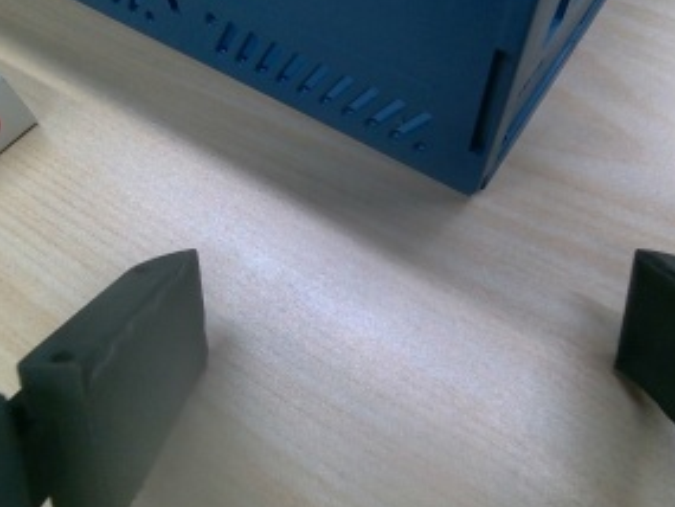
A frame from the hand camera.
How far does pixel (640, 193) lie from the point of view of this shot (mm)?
Looks like 115 millimeters.
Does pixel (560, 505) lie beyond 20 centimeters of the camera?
no
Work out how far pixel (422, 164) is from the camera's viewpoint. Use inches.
I'd say 4.6 inches.
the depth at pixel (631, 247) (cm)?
Around 10.9 centimeters.
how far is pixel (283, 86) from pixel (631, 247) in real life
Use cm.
Somewhere around 8.9 centimeters.
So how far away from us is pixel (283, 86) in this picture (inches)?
The camera is 5.0 inches from pixel (283, 86).
